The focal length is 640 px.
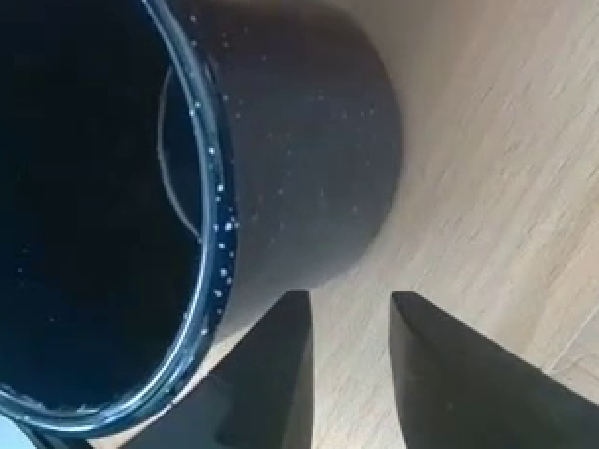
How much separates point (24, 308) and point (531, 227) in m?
0.128

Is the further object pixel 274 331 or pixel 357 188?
pixel 357 188

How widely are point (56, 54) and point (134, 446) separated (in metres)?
0.128

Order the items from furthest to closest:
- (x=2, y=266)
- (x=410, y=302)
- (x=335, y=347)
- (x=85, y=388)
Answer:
(x=335, y=347)
(x=2, y=266)
(x=85, y=388)
(x=410, y=302)

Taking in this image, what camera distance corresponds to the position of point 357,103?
0.155m

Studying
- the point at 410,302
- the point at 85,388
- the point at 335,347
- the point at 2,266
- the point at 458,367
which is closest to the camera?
the point at 458,367

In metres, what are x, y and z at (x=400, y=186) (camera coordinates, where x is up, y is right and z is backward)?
(0.011, 0.029, -0.182)

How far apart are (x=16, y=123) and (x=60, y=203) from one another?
0.078ft

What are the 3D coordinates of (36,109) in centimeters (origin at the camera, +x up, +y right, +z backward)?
(3.0, -6.8, -16.4)

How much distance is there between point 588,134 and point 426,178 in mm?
43

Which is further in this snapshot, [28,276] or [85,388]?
[28,276]

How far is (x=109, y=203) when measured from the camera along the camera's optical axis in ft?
0.601

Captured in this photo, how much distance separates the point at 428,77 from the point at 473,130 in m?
0.019

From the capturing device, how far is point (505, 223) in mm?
169

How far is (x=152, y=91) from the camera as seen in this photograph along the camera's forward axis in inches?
7.43

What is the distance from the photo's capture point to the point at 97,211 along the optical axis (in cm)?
18.0

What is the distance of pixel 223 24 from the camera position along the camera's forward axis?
11.4cm

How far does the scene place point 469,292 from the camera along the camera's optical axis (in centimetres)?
17.7

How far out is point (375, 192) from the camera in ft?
0.559

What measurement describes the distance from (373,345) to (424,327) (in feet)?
0.349

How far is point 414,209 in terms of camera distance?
0.595 ft

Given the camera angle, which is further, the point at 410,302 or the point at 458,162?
the point at 458,162

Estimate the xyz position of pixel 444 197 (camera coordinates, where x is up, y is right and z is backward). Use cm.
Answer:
(0.7, 4.0, -17.6)
